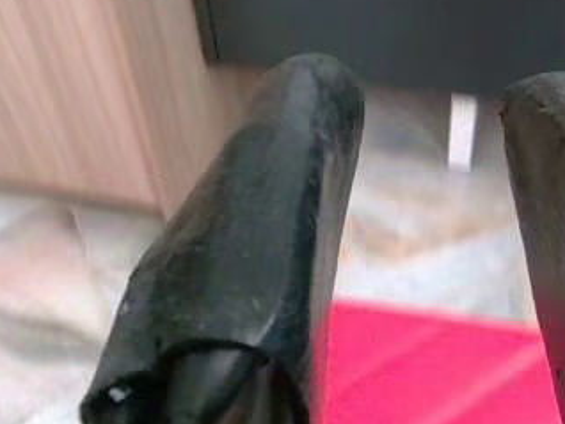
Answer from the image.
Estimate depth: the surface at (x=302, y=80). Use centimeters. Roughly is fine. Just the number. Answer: 8
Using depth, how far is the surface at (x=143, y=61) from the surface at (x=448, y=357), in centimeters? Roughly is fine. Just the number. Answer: 59
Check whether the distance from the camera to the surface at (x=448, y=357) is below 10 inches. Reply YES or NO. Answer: NO
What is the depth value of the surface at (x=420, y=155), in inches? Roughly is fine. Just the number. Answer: 46
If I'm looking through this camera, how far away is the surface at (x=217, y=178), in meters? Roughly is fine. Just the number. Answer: 0.07
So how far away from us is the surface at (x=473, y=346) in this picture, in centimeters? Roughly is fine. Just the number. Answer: 41
